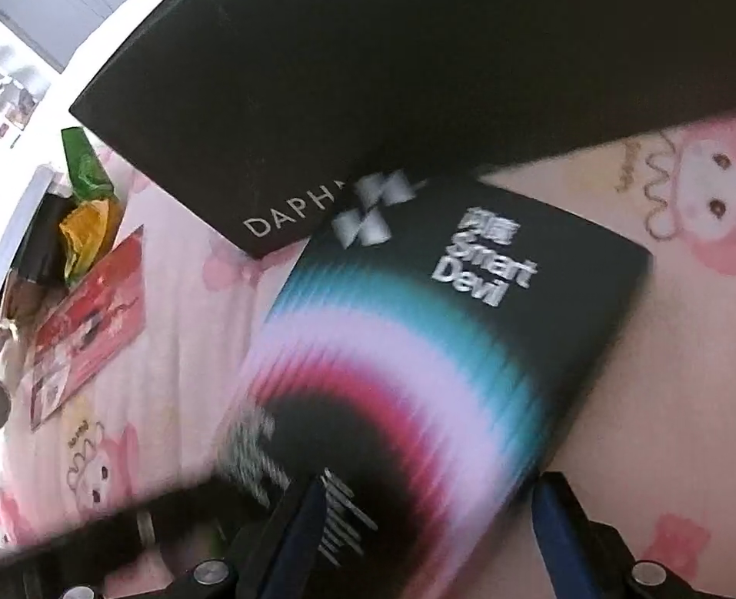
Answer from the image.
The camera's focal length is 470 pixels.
the red printed packet at pixel (86, 332) vs the big black DAPHNE box at pixel (509, 23) farther: the red printed packet
the point at (235, 51)-the point at (678, 383) closer to camera: the point at (678, 383)
depth to the point at (373, 524): 0.120 m
direct distance the point at (84, 31)–the red printed packet at pixel (86, 332): 2.918 m
the point at (362, 570) camera distance: 0.121 m
